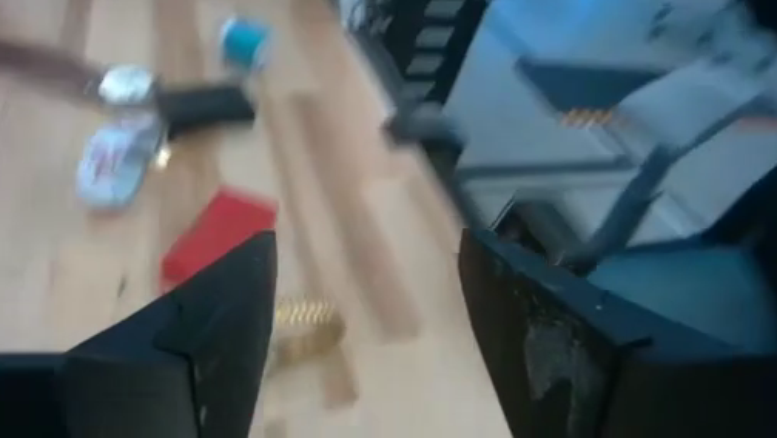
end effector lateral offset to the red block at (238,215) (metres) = 0.06 left
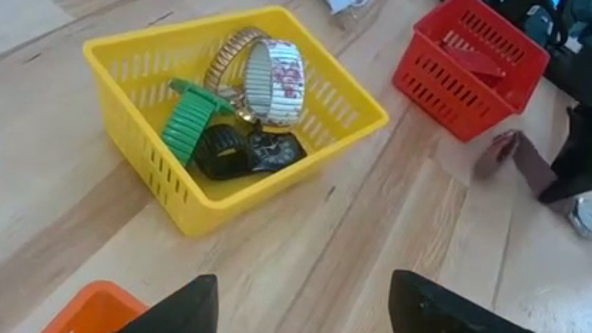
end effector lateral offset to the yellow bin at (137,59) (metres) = 0.08 left
